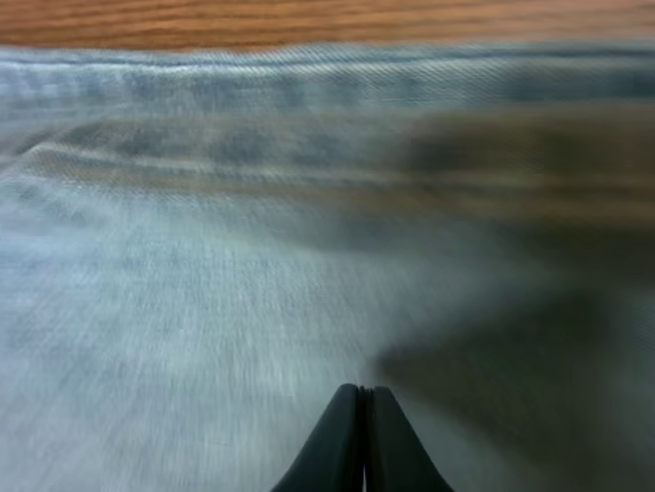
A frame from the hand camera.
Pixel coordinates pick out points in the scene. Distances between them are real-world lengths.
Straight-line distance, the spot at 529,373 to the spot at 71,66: 15.7 cm.
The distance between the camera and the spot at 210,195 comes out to 12.6 cm.
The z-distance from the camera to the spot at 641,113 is 8.5 cm.
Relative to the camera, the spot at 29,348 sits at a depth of 15.9 cm.
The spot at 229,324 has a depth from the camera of 12.7 cm.
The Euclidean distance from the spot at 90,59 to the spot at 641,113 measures 14.9 cm.
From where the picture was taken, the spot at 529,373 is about 9.7 cm away.
